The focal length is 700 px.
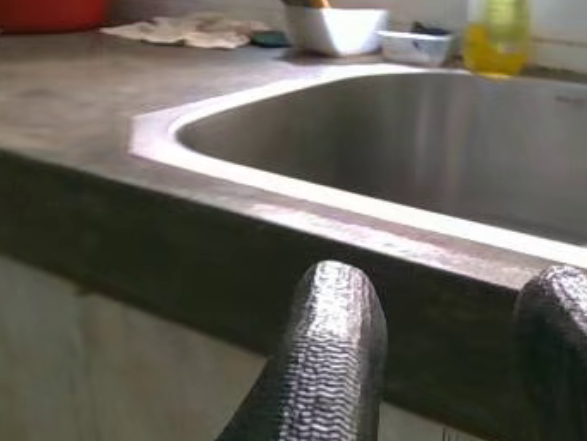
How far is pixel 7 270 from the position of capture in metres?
0.535

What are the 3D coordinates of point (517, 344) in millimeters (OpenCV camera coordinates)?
(32, 18, 98)

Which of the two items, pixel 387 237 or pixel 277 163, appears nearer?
pixel 387 237

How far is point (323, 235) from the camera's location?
32.0 centimetres

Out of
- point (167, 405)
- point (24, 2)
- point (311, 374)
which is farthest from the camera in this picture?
point (24, 2)

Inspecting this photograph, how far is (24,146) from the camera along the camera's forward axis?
18.17 inches

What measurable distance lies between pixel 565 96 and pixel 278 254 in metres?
0.507

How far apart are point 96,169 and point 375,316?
34.9 centimetres

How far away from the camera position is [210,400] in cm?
44.7

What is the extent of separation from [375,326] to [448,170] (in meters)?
0.737

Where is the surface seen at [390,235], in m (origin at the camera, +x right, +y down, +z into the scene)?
(0.045, 0.007, 0.318)

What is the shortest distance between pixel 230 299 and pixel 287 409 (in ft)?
1.032

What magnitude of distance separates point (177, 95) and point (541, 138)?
1.287ft

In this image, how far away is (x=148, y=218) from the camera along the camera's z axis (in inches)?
15.48

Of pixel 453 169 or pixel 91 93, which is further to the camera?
pixel 453 169

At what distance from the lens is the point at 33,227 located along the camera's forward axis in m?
0.463

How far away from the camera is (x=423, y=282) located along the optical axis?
0.963 ft

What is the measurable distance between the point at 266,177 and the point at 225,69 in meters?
0.381

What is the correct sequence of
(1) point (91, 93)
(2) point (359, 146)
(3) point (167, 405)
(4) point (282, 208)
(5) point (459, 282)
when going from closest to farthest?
(5) point (459, 282) → (4) point (282, 208) → (3) point (167, 405) → (1) point (91, 93) → (2) point (359, 146)

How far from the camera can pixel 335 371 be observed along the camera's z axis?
0.071 meters

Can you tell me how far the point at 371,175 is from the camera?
2.544 feet

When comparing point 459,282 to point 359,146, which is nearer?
point 459,282

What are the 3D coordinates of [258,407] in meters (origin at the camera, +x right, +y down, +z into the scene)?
(-0.003, 0.018, 0.068)
